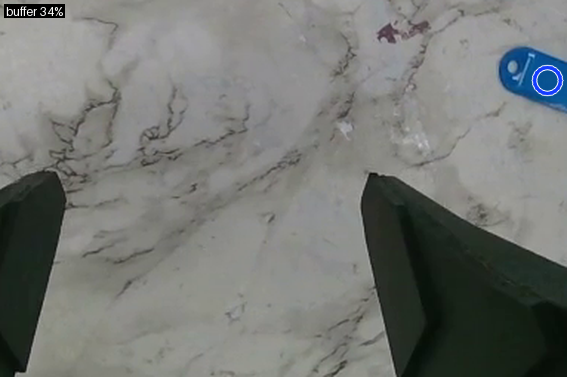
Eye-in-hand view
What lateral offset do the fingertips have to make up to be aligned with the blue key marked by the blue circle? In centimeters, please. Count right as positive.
15.1
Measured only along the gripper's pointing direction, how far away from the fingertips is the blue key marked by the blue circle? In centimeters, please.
10.4
